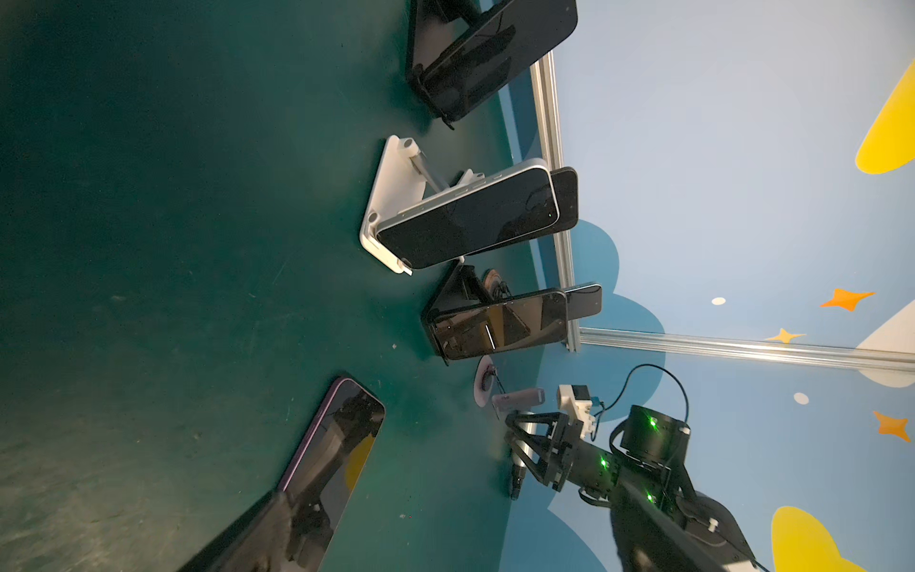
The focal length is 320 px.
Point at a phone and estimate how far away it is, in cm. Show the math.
Position in the image: (468, 219)
Opposite edges: (389, 250), (552, 188)
Span in the image = sqrt((552 - 389)^2 + (250 - 188)^2) = 174 px
Actual span ≈ 14.5 cm
Distance = focal length * actual span / span in the image = 320 * 14.5 / 174 = 26.7 cm
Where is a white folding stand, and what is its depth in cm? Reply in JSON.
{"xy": [401, 177], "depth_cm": 30.2}
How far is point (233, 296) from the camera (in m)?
0.19
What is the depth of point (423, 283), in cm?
36.6
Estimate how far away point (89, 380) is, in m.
0.14
